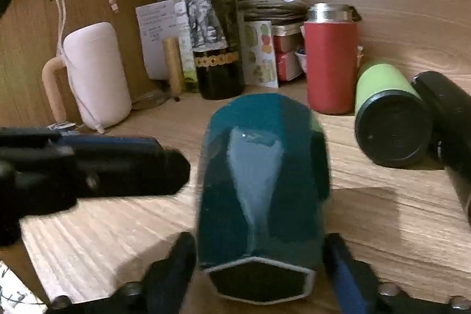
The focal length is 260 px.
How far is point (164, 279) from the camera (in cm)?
8.1
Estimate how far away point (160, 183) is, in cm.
9.2
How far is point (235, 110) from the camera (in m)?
0.126
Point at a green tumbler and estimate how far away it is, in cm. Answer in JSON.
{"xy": [389, 118], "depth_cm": 17.5}
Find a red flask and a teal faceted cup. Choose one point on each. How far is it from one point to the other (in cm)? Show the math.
Red flask: at (330, 60), depth ≈ 25.2 cm
Teal faceted cup: at (261, 198), depth ≈ 9.4 cm
Difference across the image ≈ 15.3 cm
Depth difference = 25.2 - 9.4 = 15.8 cm
Total distance = sqrt(difference across the image^2 + depth difference^2) = sqrt(15.3^2 + 15.8^2) = 22.0 cm
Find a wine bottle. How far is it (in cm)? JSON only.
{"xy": [213, 22], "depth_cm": 30.3}
